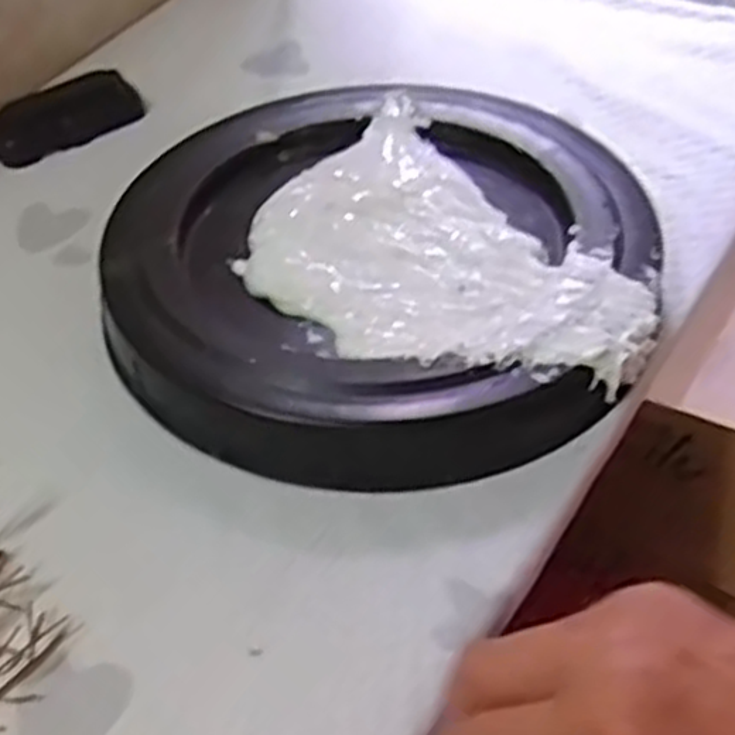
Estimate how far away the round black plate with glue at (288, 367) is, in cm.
50.8
